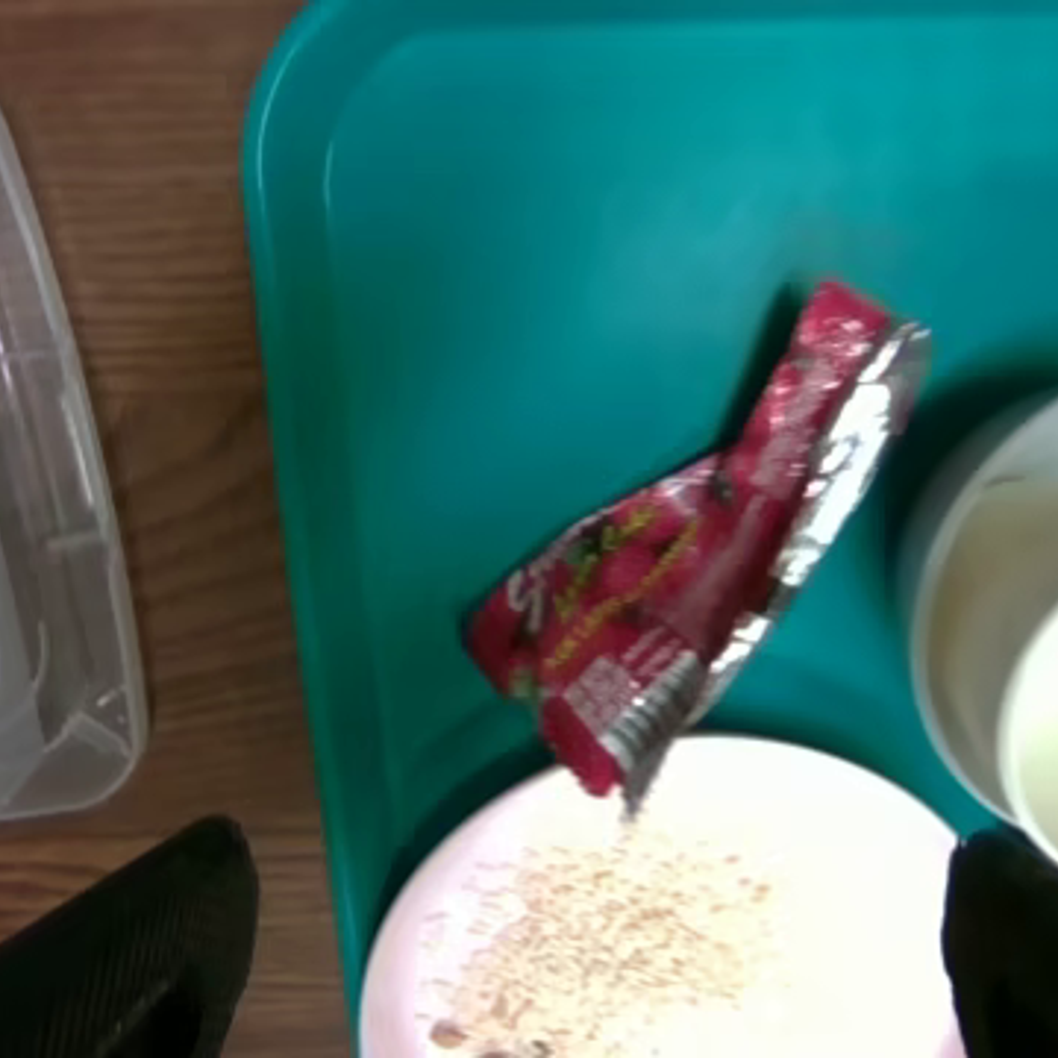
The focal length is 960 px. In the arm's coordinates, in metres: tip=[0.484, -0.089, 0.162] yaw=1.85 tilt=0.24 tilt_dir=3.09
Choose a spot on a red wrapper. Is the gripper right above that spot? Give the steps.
Red wrapper: pixel (612, 633)
Going straight down, the gripper lands at: (555, 519)
Gap right in the picture ≈ 0.014 m
Gap up in the picture ≈ -0.024 m
Picture right, in the arm's axes = (cos(yaw), sin(yaw)) = (cos(1.85), sin(1.85)) = (-0.276, 0.961)
Picture up, in the arm's axes = (-sin(yaw), cos(yaw)) = (-0.961, -0.276)
Move = gap right × picture right + gap up × picture up = 0.014 × (-0.276, 0.961) + (-0.024) × (-0.961, -0.276) = (0.019, 0.020) m
Goal = tip + move = (0.484, -0.089) + (0.019, 0.020) = (0.503, -0.069) m
Distance to move = √(0.019² + 0.020²) = 0.028 m
Lined up (within 0.02 m)? 0.028 ≥ 0.02, so no
